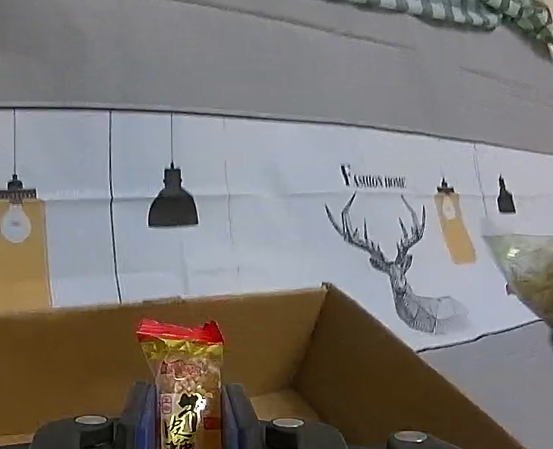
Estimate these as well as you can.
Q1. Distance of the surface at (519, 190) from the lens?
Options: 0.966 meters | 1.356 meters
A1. 0.966 meters

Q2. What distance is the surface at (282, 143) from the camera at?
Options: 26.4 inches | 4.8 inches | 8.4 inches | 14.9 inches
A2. 26.4 inches

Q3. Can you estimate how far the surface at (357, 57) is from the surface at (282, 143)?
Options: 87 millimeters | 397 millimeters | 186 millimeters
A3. 186 millimeters

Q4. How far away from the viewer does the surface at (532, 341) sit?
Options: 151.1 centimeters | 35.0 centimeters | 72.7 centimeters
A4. 72.7 centimeters

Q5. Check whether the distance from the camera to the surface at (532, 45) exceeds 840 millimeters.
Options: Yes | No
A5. Yes

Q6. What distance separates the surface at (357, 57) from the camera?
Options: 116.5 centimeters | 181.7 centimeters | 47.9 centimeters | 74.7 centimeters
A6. 74.7 centimeters

